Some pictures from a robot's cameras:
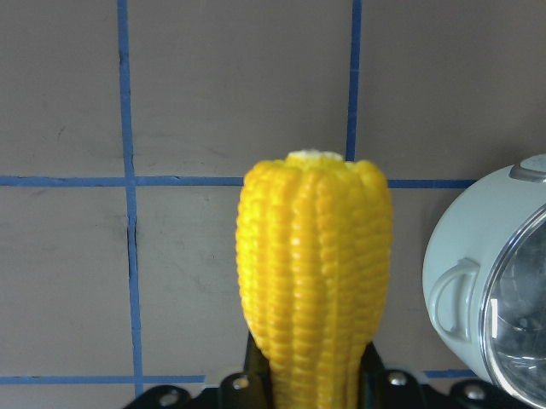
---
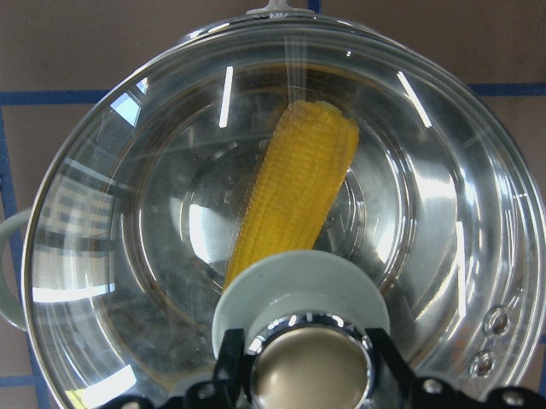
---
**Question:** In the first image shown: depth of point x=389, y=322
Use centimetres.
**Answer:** 47.1 cm

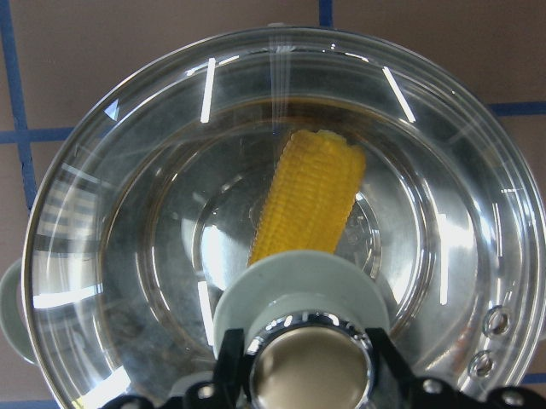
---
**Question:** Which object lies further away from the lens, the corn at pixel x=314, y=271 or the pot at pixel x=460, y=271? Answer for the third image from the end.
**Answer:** the pot

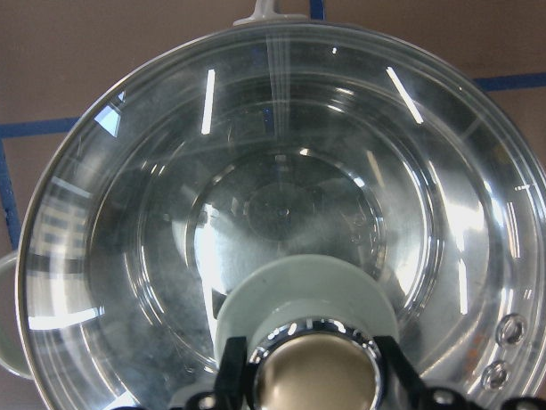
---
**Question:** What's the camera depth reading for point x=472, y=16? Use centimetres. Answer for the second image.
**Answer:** 30.9 cm

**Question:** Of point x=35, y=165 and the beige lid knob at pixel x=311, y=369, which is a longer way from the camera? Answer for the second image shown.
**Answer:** point x=35, y=165

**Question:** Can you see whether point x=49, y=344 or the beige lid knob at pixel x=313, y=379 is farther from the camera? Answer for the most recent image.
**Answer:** point x=49, y=344

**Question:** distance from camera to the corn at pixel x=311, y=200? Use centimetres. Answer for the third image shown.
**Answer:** 22.2 cm

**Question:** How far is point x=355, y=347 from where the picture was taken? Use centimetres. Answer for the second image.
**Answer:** 12.8 cm

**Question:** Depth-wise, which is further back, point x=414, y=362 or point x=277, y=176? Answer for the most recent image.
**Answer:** point x=277, y=176

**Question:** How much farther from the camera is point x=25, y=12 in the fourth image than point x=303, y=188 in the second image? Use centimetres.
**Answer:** 5.1 cm

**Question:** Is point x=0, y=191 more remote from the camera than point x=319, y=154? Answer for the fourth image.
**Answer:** yep

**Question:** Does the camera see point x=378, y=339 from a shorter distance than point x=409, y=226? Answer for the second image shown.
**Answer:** yep

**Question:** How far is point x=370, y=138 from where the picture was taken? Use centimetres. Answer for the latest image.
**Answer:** 24.2 cm

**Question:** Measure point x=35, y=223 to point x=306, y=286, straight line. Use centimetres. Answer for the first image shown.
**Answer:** 41.5 cm

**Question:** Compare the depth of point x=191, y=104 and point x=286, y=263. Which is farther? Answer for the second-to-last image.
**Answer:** point x=191, y=104

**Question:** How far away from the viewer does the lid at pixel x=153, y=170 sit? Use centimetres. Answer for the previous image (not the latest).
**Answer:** 20.7 cm

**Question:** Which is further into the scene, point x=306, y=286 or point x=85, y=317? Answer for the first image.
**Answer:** point x=85, y=317

